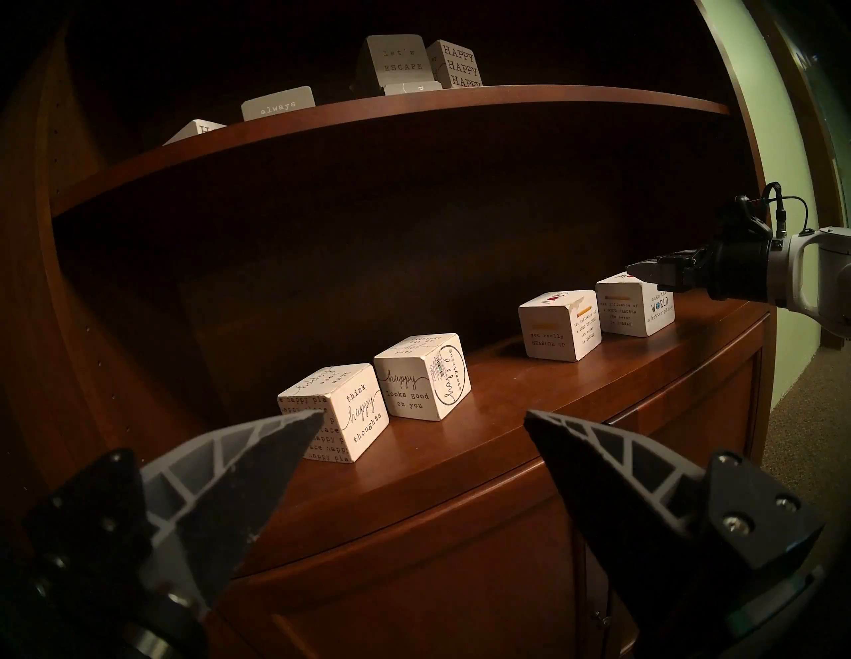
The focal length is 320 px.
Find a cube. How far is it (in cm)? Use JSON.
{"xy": [347, 392], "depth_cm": 31.6}
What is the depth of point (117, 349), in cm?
26.5
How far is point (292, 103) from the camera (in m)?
0.303
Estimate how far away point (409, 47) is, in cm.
36.0
